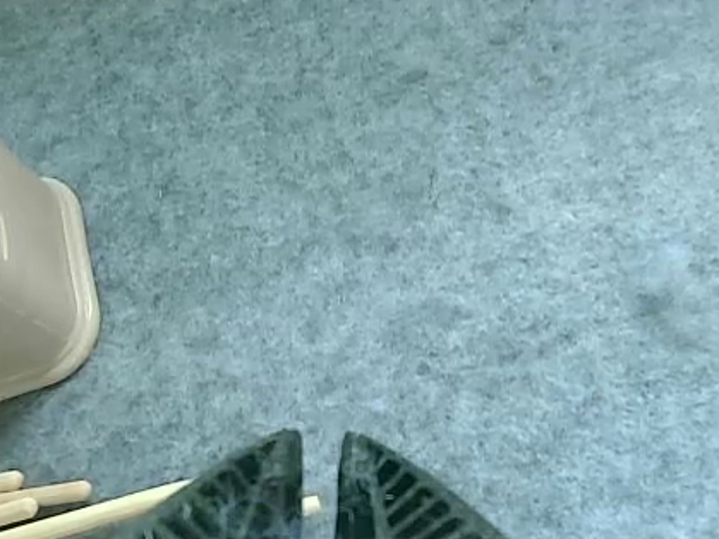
<question>Depth of the point at [114, 234] minus depth of the point at [702, 332]? Use millimetres. Leave out the unit.</question>
<answer>49</answer>
<question>Estimate the real-world distance between the point at [114, 234] and the point at [702, 332]. Use millimetres. Leave out the unit.</question>
<answer>174</answer>
<question>Determine whether the point at [577, 496] is positioned at a distance of less than 400 mm from the camera. Return a boolean.</question>
<answer>true</answer>
<question>The point at [38, 314] closer than 400 mm to the lens? Return a boolean.</question>
<answer>true</answer>
<question>The point at [38, 314] from the point at [577, 496], distance? Use millimetres. Leave out the unit.</question>
<answer>149</answer>
<question>Is the camera more than 100 mm away from the point at [117, 387]? Return a boolean.</question>
<answer>true</answer>
<question>Camera distance of the point at [513, 109]? Use millimetres. Leave out the unit.</question>
<answer>238</answer>
